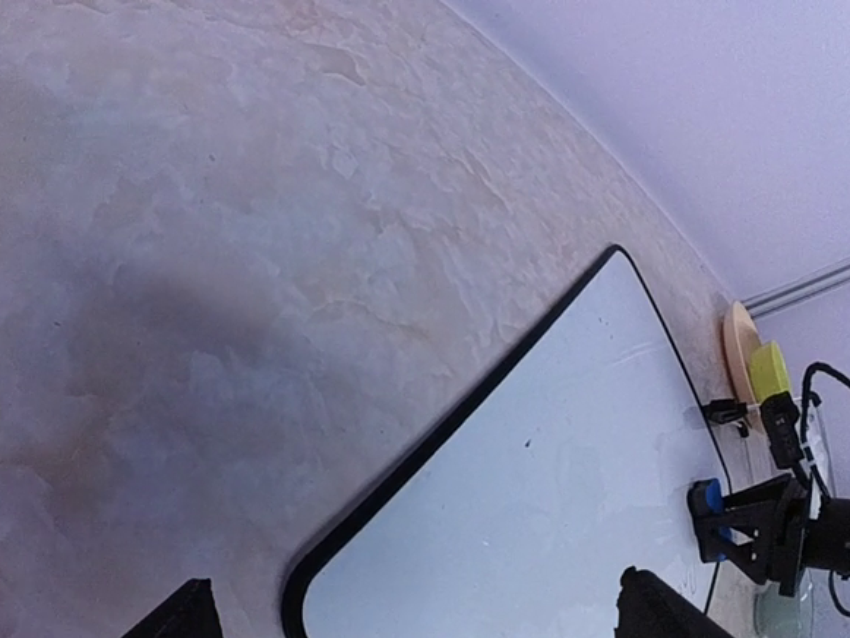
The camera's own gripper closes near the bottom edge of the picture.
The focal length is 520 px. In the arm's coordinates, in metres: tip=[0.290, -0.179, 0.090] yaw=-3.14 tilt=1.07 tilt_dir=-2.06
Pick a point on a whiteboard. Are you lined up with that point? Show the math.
Whiteboard: at (467, 584)
Spot straight below the gripper: (252, 589)
Gap right in the picture ≈ 0.098 m
Gap up in the picture ≈ 0.001 m
Picture right, in the arm's axes = (cos(yaw), sin(yaw)) = (cos(-3.14), sin(-3.14)) = (-1.000, -0.002)
Picture up, in the arm's axes = (-sin(yaw), cos(yaw)) = (0.002, -1.000)
Move = gap right · picture right + gap up · picture up = 0.098 · (-1.000, -0.002) + 0.001 · (0.002, -1.000) = (-0.098, -0.001) m
Goal = tip + move = (0.290, -0.179) + (-0.098, -0.001) = (0.192, -0.180) m
Length of the move = √((-0.098)² + (-0.001)²) = 0.098 m
Lined up (within 0.02 m)? 0.098 ≥ 0.02, so no
